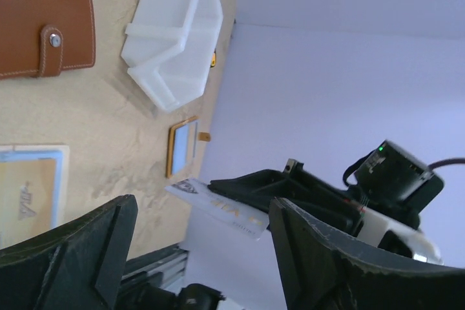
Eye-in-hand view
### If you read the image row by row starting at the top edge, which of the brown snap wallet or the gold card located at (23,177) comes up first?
the brown snap wallet

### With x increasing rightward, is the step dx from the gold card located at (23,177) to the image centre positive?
yes

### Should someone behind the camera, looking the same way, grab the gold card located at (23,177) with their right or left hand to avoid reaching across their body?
left

